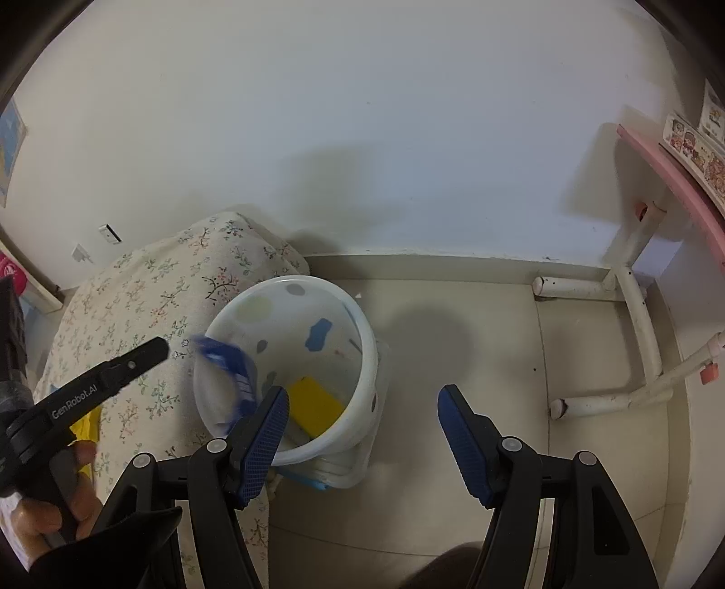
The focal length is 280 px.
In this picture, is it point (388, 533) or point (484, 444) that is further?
point (388, 533)

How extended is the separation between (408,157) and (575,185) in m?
0.304

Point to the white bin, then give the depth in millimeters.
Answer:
(367, 345), 234 millimeters

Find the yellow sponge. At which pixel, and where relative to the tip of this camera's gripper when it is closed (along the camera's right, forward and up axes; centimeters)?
(315, 406), offset (-6.7, 23.6, -8.4)

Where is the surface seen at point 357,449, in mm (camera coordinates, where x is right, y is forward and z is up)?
(-10, 360, -183)

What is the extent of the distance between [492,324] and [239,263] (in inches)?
19.14

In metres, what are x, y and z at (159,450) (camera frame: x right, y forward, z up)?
(-0.205, 0.200, -0.132)

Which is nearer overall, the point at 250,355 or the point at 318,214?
the point at 250,355

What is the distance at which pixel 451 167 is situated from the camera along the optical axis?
39.0 cm

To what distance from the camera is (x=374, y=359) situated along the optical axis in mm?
229

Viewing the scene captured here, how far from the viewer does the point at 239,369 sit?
0.943 feet

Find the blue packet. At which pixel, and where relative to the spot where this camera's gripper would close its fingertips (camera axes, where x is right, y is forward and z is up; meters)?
[229, 369], offset (-0.149, 0.150, -0.020)

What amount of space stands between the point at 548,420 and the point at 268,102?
0.734m

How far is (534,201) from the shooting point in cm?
40.2

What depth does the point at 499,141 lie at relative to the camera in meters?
0.327

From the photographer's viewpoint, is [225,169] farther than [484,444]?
Yes

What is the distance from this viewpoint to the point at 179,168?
425 millimetres

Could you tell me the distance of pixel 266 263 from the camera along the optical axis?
1.286 feet

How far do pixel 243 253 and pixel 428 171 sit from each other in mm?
317

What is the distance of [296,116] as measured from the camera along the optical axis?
34.4 centimetres
